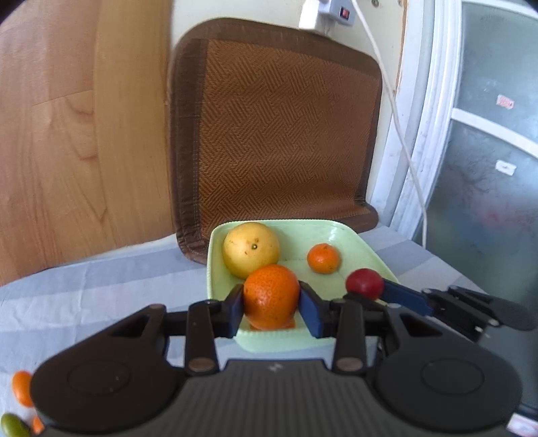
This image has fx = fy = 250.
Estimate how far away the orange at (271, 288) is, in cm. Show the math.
Physical size ≈ 3.9 cm
Endpoints: (271, 264), (271, 329)
Size in the image = 329 − 264 = 65 px
Distance from the camera = focal length × physical size ÷ size in the image = 250 × 3.9 ÷ 65 = 15.0 cm
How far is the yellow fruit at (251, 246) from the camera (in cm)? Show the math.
Physical size ≈ 6.2 cm
Endpoints: (224, 261), (275, 235)
Size in the image = √((275 − 224)² + (261 − 235)²) = 57 px
Distance from the camera = focal length × physical size ÷ size in the image = 250 × 6.2 ÷ 57 = 27.2 cm
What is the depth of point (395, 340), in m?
0.071
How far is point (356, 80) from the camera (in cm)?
34.8
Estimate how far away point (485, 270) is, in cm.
36.6
